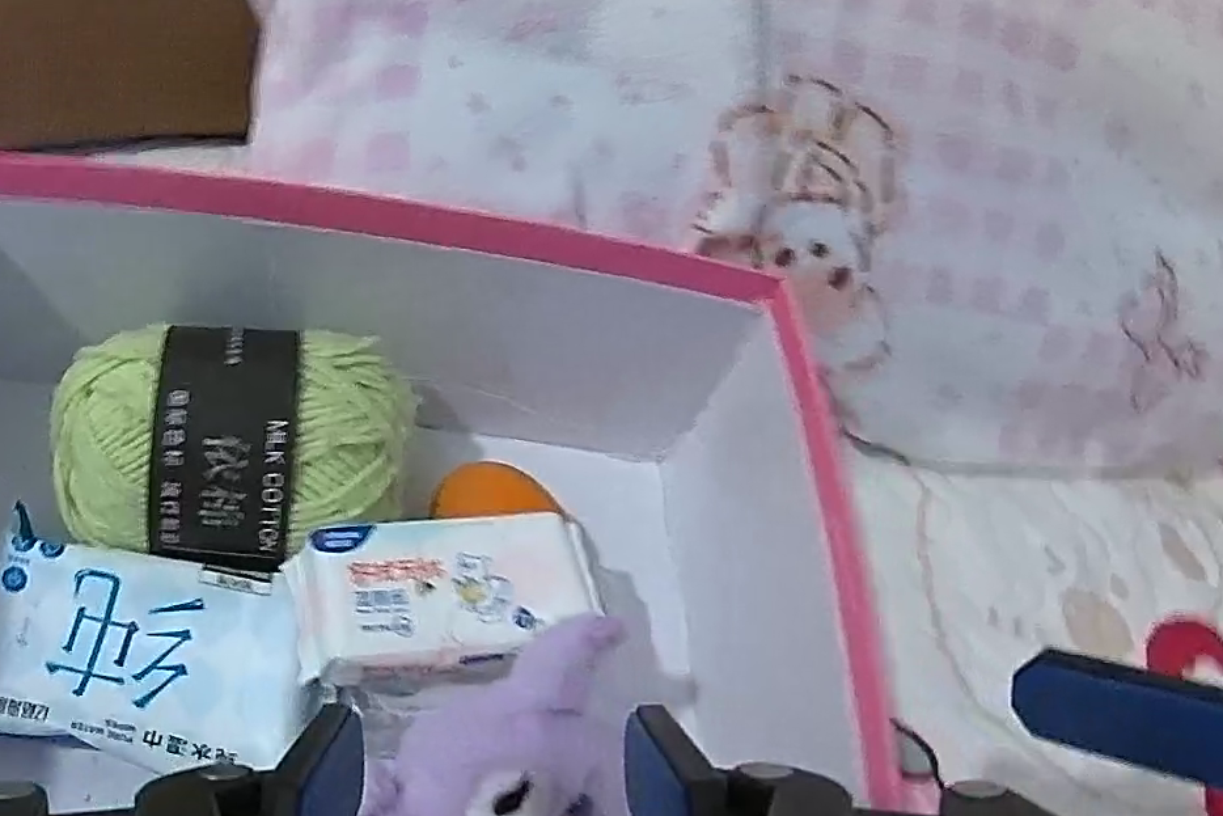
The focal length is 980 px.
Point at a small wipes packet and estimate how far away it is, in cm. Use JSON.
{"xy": [424, 597], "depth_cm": 27.4}
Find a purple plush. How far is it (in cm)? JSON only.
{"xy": [498, 811], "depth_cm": 24.8}
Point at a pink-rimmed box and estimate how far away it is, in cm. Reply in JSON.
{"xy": [643, 379], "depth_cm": 34.6}
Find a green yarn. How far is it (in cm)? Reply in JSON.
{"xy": [352, 397], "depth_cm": 29.3}
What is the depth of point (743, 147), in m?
0.324
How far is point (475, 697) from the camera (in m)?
0.258
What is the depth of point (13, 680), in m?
0.260
